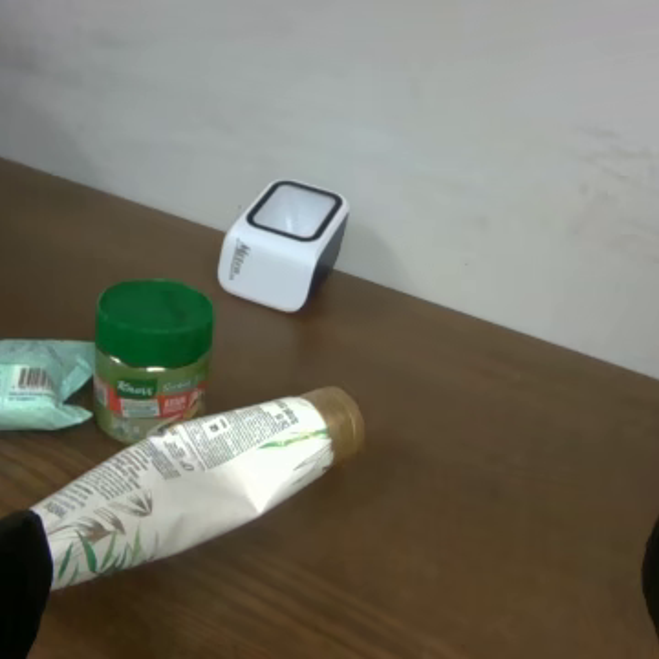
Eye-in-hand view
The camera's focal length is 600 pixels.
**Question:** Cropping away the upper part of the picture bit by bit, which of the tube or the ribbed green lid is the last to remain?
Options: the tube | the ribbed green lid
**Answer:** the tube

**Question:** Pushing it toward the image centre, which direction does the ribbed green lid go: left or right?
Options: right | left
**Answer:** right

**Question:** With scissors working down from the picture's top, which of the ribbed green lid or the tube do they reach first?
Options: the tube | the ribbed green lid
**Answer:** the ribbed green lid

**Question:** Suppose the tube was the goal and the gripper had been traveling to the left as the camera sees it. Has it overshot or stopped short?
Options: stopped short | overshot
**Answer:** stopped short

